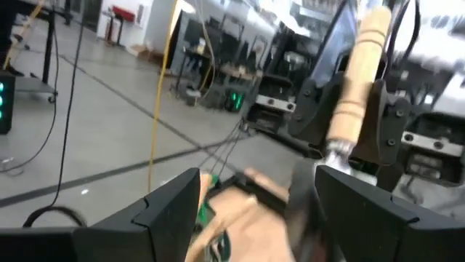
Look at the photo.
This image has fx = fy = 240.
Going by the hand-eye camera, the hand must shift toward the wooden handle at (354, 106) up.
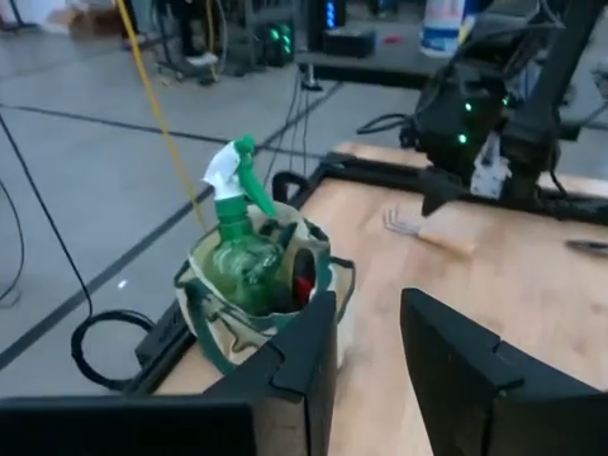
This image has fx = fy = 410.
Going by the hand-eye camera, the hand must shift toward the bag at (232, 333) down.
